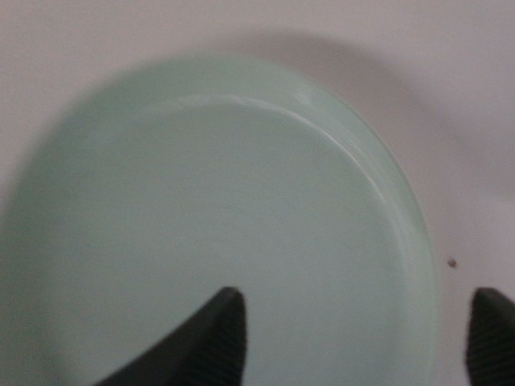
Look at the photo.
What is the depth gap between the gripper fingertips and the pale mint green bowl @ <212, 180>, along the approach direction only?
9.1cm

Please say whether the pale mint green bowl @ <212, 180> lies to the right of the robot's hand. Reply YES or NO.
NO

